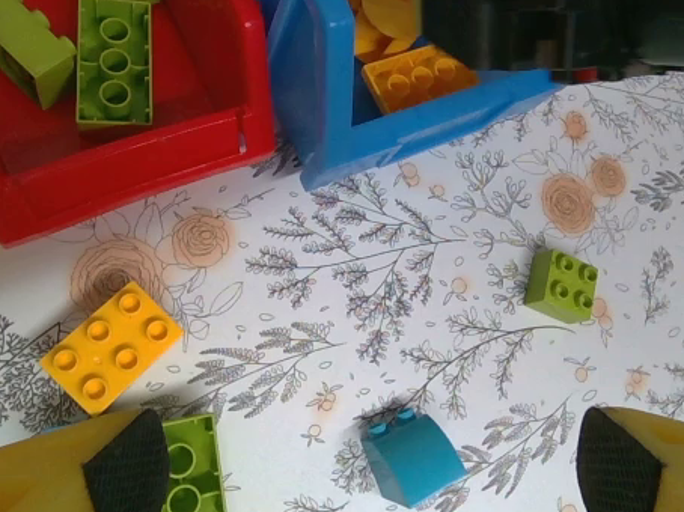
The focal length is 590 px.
**Question:** A cursor meant for the green lego @ column 12, row 33 was placed on the blue lego @ column 413, row 461 by mistake. Which direction, as seen in this photo, corrects it: right or left?
**Answer:** left

**Question:** If the green lego @ column 12, row 33 were pushed directly away from the centre of the photo, which way would it move in the image, right or left?
**Answer:** left

**Question:** Suppose a robot labels objects in order along a horizontal pass, and the blue lego @ column 413, row 461 gets an earlier label than the yellow lego @ column 130, row 333. Did it start at the left or right?
**Answer:** right

